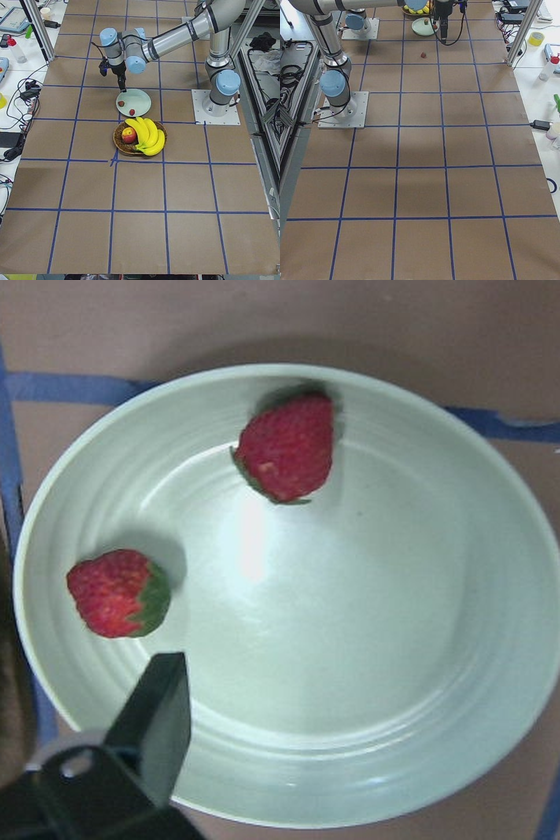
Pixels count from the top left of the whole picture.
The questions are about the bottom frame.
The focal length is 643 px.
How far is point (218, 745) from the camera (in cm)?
27.6
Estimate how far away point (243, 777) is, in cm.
27.8
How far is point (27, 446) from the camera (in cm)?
23.3
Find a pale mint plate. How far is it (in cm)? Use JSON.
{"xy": [405, 674], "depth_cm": 25.8}
